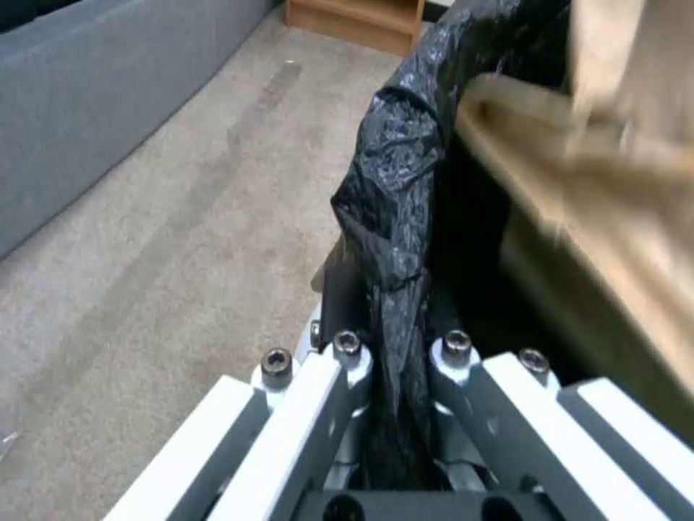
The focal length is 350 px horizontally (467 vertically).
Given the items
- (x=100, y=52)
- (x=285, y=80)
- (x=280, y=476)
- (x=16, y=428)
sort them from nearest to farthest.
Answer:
(x=280, y=476) → (x=16, y=428) → (x=100, y=52) → (x=285, y=80)

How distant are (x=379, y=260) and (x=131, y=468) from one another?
1.236ft

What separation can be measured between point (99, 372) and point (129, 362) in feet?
0.10

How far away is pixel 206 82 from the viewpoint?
793 millimetres

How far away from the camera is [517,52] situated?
14.2 centimetres

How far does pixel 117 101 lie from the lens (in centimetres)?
57.5

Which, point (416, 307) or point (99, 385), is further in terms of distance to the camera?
point (99, 385)

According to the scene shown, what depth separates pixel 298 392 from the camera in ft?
0.26

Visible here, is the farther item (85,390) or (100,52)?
(100,52)

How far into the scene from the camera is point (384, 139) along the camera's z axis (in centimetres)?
11.4

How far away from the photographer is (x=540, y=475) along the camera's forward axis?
0.07 metres

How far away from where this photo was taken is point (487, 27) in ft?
0.43

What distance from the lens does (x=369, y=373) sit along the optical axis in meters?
0.09

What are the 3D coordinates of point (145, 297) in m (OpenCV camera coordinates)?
(-0.269, 0.037, 0.469)

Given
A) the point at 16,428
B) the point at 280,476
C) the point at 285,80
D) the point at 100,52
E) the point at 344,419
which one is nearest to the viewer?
the point at 280,476

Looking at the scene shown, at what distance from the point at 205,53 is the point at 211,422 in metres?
0.84

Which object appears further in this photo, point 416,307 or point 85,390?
point 85,390

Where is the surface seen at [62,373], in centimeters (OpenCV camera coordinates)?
(-32.6, 9.6, 40.0)

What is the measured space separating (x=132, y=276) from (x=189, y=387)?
0.542 ft

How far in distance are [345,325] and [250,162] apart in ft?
1.99

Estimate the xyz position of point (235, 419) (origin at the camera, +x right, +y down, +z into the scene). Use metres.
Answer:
(-0.024, 0.025, 0.075)

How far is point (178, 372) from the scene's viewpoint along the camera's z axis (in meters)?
0.42

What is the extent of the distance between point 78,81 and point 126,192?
0.13 metres
